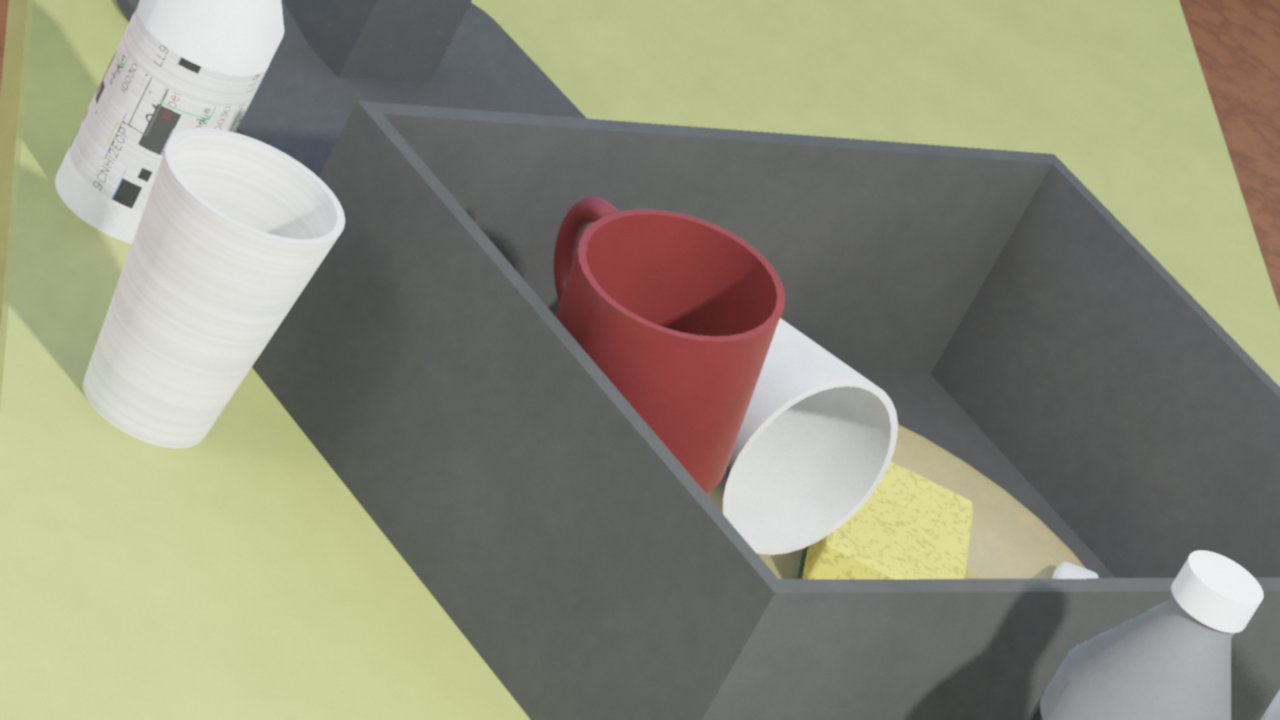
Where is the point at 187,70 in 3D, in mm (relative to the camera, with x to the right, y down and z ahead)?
(-180, -115, 2149)

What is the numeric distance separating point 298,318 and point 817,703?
0.282 m

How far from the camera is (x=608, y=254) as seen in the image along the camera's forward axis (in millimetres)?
2077

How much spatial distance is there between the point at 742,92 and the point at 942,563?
457 mm

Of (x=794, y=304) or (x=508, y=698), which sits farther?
(x=794, y=304)

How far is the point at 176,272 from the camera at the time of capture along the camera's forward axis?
2023mm

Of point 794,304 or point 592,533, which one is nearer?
point 592,533

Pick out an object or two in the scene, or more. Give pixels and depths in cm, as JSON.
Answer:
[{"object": "cup", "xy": [206, 282], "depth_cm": 202.0}]

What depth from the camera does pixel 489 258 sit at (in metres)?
2.045

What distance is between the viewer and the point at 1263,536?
2.274 meters

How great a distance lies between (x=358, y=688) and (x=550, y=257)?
0.959 feet

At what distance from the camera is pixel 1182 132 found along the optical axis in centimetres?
280.2

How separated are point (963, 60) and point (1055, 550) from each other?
50.9 cm

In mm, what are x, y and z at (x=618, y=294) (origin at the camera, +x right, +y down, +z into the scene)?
(-8, -25, 2095)

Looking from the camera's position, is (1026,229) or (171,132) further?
(1026,229)

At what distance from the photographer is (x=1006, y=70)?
276.3 cm

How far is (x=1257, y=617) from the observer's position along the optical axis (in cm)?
212.1

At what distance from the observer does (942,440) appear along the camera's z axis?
7.770ft
